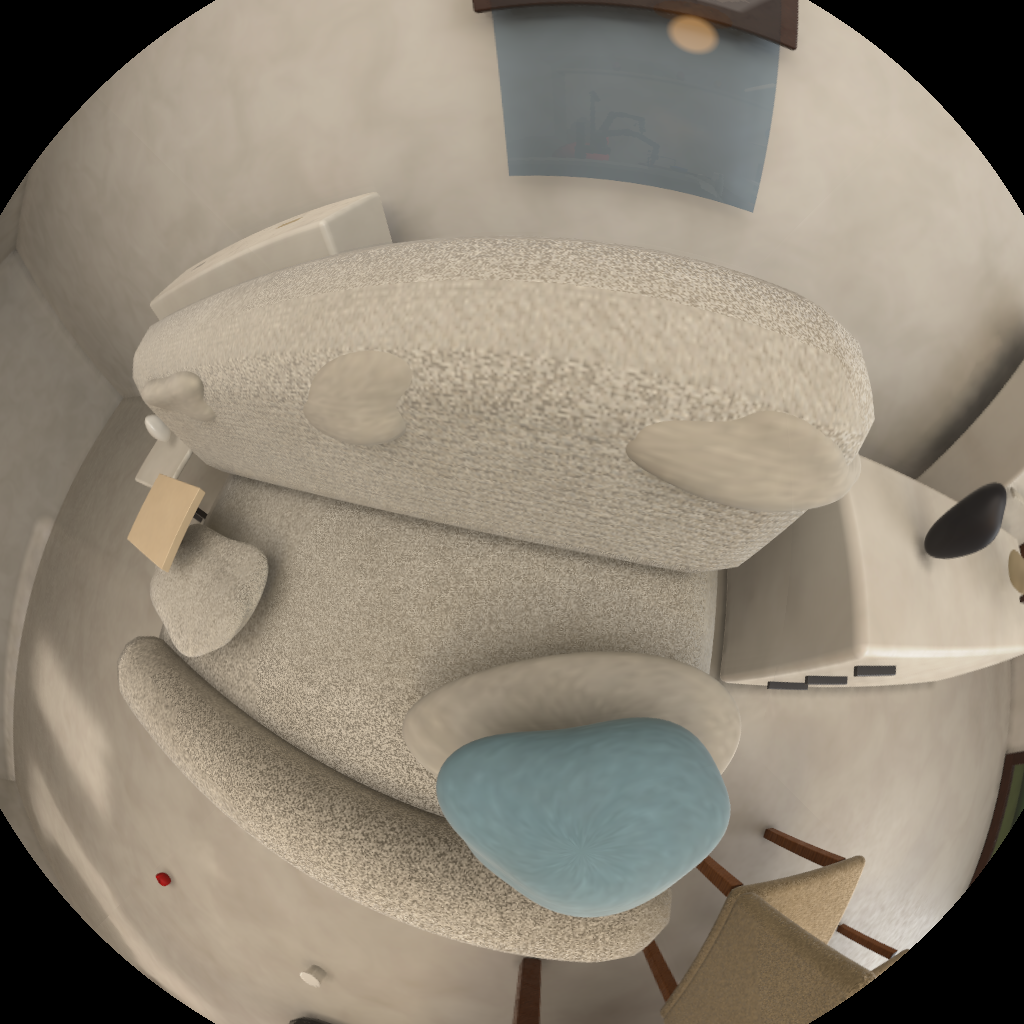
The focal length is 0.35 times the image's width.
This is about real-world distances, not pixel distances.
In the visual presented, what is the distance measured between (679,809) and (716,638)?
0.906m

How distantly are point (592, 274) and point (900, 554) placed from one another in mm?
938

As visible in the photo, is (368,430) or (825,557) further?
(825,557)

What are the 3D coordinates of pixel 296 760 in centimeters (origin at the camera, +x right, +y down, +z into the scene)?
(-54.9, 63.3, 63.5)

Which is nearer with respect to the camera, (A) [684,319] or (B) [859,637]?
(A) [684,319]

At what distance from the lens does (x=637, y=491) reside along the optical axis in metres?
0.520

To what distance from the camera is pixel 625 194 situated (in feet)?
2.407

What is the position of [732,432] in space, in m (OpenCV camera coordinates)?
(0.267, -0.096, 0.368)

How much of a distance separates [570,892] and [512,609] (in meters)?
0.643

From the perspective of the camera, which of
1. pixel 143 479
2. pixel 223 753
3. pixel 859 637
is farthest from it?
pixel 143 479

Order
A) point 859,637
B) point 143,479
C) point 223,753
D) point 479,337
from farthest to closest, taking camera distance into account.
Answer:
point 143,479
point 223,753
point 859,637
point 479,337

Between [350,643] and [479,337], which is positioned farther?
[350,643]

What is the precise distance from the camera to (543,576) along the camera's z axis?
0.889m

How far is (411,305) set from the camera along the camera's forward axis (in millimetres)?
392

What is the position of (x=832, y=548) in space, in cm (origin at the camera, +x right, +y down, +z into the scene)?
(75.1, 8.6, 59.5)

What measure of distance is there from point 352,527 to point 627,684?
85.1 centimetres

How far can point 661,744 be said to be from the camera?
0.423m

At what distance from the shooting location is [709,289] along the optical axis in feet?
1.063

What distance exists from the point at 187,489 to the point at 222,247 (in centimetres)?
136.0

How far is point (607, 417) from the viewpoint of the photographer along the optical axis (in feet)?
1.354

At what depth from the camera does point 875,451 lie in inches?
44.49

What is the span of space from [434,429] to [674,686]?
2.111ft

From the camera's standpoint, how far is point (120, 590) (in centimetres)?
134.9
